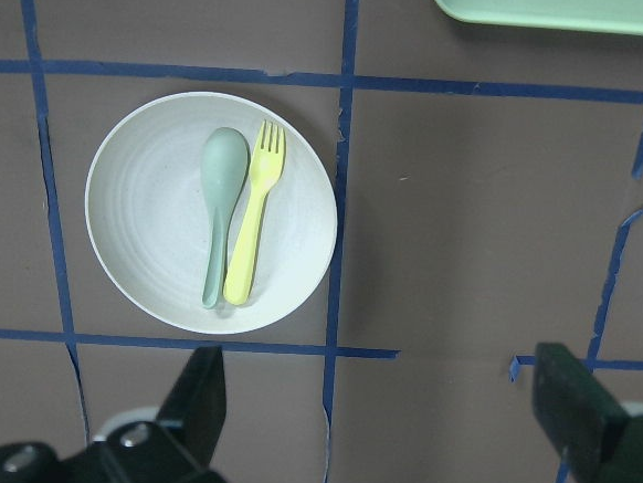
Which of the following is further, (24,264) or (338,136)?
(24,264)

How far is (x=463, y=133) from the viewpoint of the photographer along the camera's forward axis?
1.324 feet

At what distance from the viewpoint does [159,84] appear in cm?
40.3

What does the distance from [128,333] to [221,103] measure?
0.228 m

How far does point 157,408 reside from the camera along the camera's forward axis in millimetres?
500

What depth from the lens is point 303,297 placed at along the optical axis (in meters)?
0.433

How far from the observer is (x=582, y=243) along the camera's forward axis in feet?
1.411

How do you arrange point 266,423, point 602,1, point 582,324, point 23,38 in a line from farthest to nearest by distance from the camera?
point 266,423 > point 582,324 > point 23,38 > point 602,1

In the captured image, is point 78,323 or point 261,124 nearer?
point 261,124

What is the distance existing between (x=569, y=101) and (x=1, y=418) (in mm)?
590

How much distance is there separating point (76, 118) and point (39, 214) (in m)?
0.091

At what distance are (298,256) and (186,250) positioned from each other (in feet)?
0.315

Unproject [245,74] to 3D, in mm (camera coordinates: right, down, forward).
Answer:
(-58, -128, 398)

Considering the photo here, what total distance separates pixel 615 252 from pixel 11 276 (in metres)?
0.524

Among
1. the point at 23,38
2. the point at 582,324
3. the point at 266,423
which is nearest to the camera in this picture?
the point at 23,38

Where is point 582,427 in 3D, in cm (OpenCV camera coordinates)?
(5.8, 4.1, 11.2)

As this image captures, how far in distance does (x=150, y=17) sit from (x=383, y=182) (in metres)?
0.217

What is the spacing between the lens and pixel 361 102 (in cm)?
40.0

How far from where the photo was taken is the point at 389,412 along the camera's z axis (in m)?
0.495

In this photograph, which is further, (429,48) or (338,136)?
(338,136)

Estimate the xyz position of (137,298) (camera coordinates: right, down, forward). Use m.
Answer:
(-0.152, 0.048, 0.436)

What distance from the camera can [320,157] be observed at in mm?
418

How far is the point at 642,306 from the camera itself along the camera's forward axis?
1.468ft
